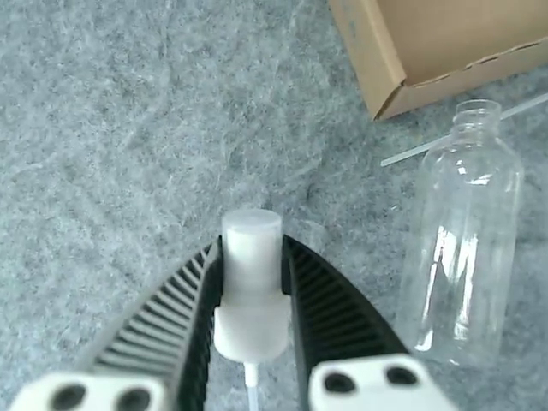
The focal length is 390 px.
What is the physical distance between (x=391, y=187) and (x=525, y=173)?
60 millimetres

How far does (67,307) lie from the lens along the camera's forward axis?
0.206 meters

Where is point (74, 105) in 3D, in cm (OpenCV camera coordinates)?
(-10.8, -5.6, 21.1)

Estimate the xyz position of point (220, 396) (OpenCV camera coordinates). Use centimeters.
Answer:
(-2.6, 9.4, 19.5)

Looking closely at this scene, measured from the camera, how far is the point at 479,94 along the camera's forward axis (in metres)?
0.188

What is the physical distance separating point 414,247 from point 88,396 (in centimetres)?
15.8

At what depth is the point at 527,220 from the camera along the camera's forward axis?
181mm

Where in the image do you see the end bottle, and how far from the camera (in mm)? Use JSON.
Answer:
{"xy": [462, 248], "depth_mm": 184}

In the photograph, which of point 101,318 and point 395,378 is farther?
point 101,318

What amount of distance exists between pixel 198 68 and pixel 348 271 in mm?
132

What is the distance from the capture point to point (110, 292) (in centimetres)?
20.2

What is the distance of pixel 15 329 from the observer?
210 millimetres

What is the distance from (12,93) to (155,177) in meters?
0.098

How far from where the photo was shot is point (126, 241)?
20.3 centimetres

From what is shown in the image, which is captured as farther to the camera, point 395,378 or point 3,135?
point 3,135

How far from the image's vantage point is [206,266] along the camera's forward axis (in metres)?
0.115

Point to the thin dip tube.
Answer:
[250,380]

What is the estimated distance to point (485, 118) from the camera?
0.186m
